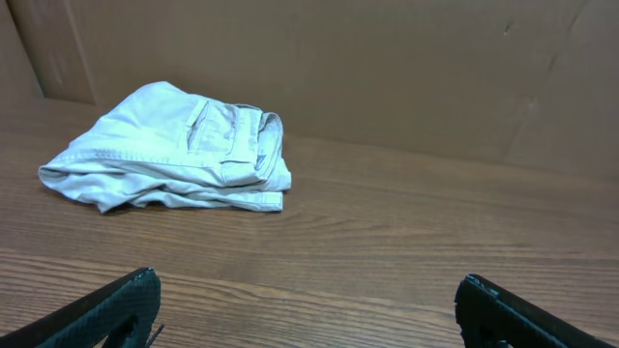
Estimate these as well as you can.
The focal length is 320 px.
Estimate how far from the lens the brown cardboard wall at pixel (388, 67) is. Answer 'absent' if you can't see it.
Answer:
From the viewpoint of this photo, the brown cardboard wall at pixel (388, 67) is 21.1 in away.
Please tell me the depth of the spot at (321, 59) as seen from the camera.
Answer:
The spot at (321, 59) sits 21.0 in from the camera.
